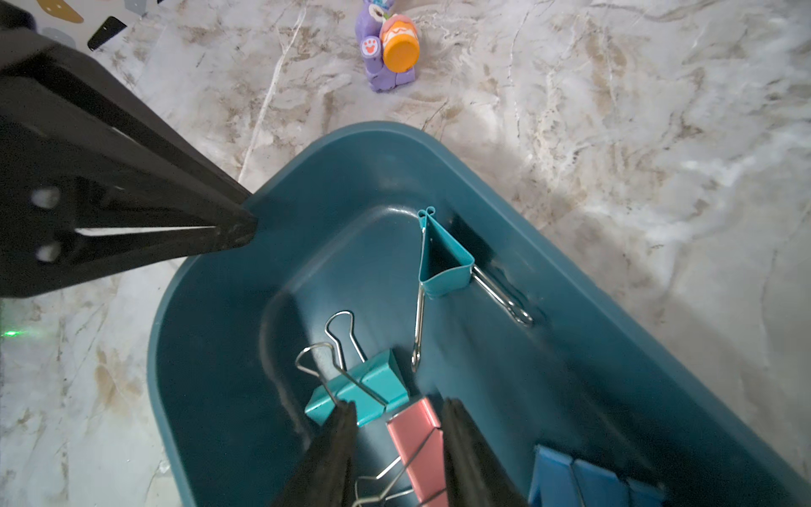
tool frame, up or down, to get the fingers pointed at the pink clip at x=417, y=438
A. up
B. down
B
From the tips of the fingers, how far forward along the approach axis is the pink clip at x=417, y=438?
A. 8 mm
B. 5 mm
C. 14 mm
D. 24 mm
D
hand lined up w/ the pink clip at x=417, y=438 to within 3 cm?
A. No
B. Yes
A
